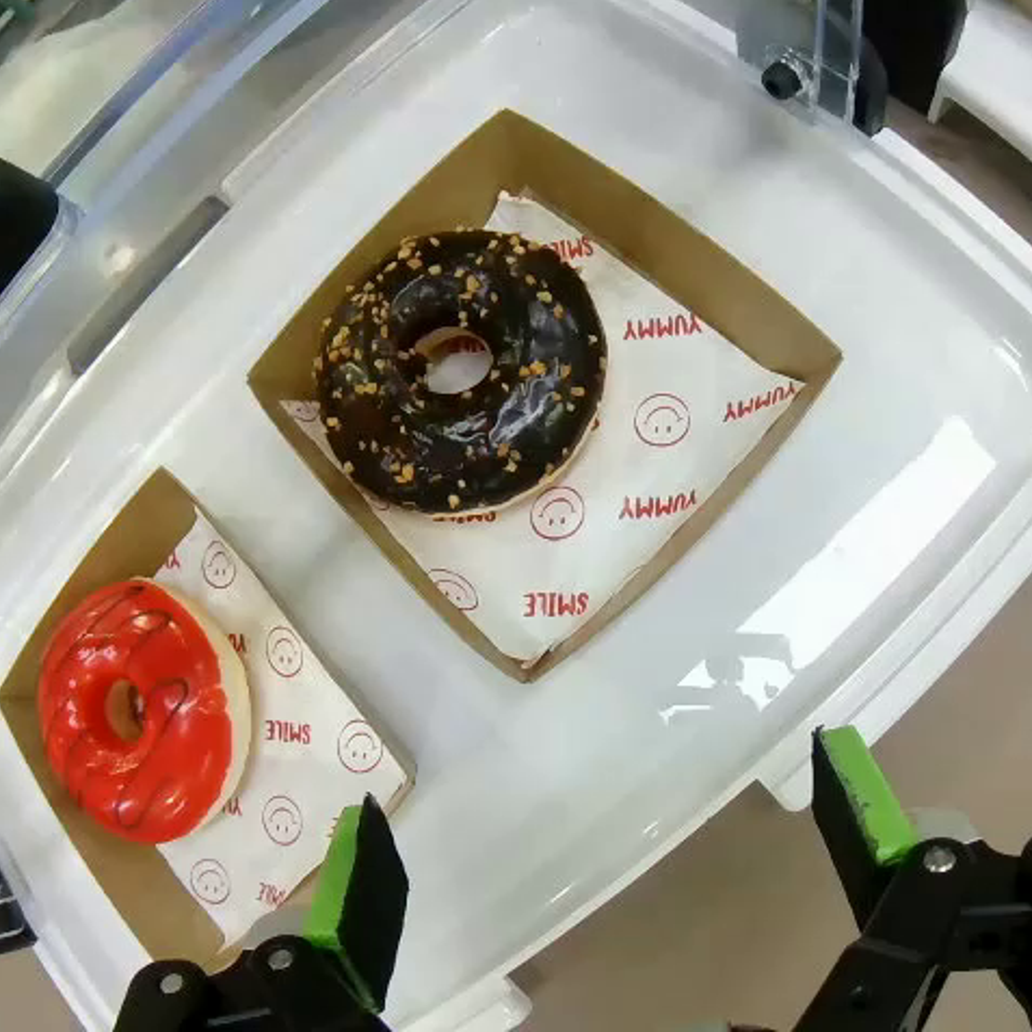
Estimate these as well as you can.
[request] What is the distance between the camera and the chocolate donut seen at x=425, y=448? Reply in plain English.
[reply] 9.1 inches from the camera.
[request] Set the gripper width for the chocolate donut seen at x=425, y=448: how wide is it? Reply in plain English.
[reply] Close to 3.5 inches.
